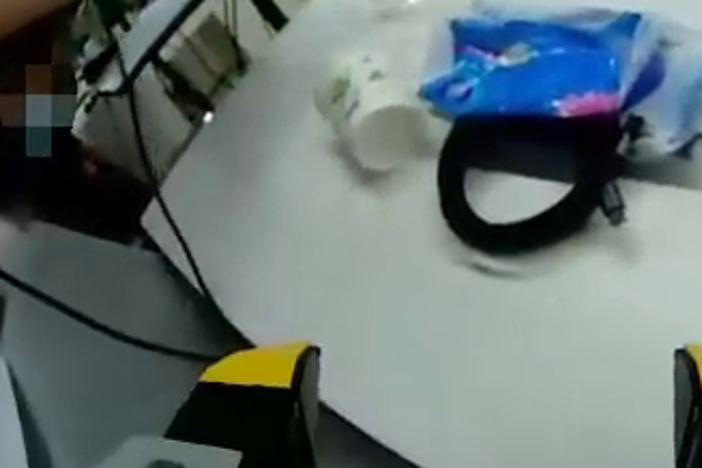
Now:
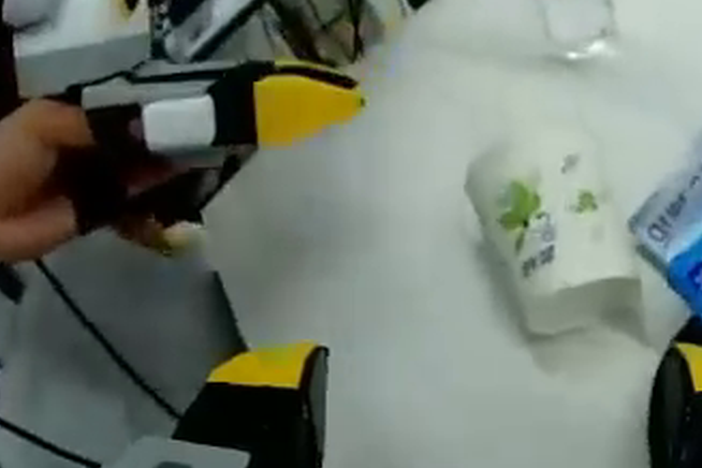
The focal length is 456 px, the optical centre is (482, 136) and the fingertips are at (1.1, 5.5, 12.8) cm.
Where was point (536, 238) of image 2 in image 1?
[349, 99]
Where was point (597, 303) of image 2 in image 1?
[406, 146]
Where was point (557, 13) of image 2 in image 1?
out of view
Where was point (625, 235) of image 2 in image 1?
[410, 90]
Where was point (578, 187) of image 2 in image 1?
[371, 70]
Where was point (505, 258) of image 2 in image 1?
[345, 137]
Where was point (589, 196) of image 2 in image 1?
[378, 72]
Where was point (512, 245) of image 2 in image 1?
[343, 118]
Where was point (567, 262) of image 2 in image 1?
[365, 104]
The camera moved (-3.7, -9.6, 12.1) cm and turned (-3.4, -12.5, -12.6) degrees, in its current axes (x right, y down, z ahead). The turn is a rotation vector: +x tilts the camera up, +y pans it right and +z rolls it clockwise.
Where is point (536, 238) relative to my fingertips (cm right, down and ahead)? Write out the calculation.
In image 1: (349, 99)
Lens distortion: small
Without the rotation = (349, 99) rotated by (3.4, 12.5, 12.6) degrees = (464, 57)
Disparity in y = 57 − 238 = -181 px
Pixels from centre = 57 − 136 = -79 px
Depth = (focal length × move down − pixels from centre × move ahead) ÷ disparity = (456 × (-9.6) − (-79) × 12.1) ÷ (-181) = (-4377.6 − (-955.9)) ÷ (-181) = -3421.7 ÷ (-181) = 18.9 cm
Right of the camera = (x − centre x) × depth ÷ focal length = (536 − 482) × 18.9 ÷ 456 = 2.2 cm
Down from the camera = (y − centre y) × depth ÷ focal length = (238 − 136) × 18.9 ÷ 456 = 4.2 cm
From the fingertips = (right, down, depth) − fingertips = (2.2, 4.2, 18.9) − (1.1, 5.5, 12.8) = (1.1, -1.3, 6.1) cm
Is that point where the fingertips would close? no
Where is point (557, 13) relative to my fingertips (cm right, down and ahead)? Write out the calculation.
In image 1: out of view, so can't triangulate
Depth by eye ≈ 32.2 cm
Right of the camera ≈ 5.4 cm
Down from the camera ≈ -9.0 cm
From the fingertips = (right, down, depth) − fingertips = (5.4, -9.0, 32.2) − (1.1, 5.5, 12.8) = (4.3, -14.5, 19.4) cm
Is that point where the fingertips would close? no
